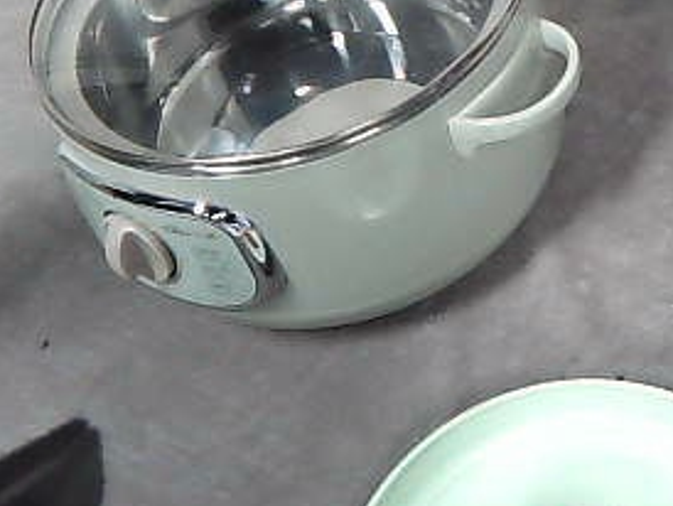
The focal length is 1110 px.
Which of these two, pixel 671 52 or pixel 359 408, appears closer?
pixel 359 408

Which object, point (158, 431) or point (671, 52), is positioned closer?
point (158, 431)

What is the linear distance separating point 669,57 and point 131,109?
29.9 cm

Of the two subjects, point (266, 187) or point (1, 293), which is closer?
point (266, 187)

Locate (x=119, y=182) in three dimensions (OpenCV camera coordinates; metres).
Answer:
(-0.092, -0.031, 0.498)

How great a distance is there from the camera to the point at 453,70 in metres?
0.468

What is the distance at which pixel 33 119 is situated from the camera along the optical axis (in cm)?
73.1

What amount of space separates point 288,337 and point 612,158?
19.7 cm

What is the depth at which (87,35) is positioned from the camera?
564mm

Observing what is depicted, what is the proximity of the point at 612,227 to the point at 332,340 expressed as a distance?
0.505ft

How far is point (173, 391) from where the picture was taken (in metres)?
0.574

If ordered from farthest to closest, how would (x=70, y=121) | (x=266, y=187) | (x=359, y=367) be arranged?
1. (x=359, y=367)
2. (x=70, y=121)
3. (x=266, y=187)

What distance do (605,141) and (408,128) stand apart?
0.176 metres

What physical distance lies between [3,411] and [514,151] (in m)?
0.290

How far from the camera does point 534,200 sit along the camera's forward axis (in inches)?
21.69

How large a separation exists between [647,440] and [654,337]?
0.061 metres

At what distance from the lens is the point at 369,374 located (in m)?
0.548

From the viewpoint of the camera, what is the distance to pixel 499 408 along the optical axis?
493 mm

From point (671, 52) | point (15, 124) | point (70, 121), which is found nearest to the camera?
point (70, 121)

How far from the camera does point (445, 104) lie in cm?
46.8

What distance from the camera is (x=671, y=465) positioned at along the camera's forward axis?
0.467 meters

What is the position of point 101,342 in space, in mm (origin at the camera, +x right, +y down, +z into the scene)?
(-119, 46, 605)

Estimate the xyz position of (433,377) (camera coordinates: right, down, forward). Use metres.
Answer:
(0.046, 0.060, 0.537)
